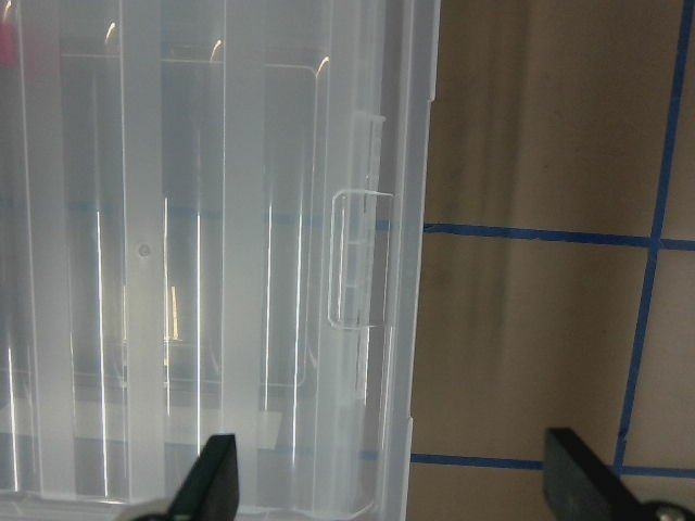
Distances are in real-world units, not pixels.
distance from the spot at pixel <545, 145> to the spot at pixel <579, 288>:
14.3 centimetres
shallower of the spot at pixel <547, 488> and the spot at pixel <463, 307>:
The spot at pixel <547, 488>
estimated depth of the spot at pixel <545, 145>:
47.4 centimetres
the spot at pixel <426, 241> camera range:
48.7 centimetres
the spot at pixel <558, 460>-the spot at pixel <579, 288> closer to camera:
The spot at pixel <558, 460>
camera range to the spot at pixel <617, 449>:
51.8 centimetres
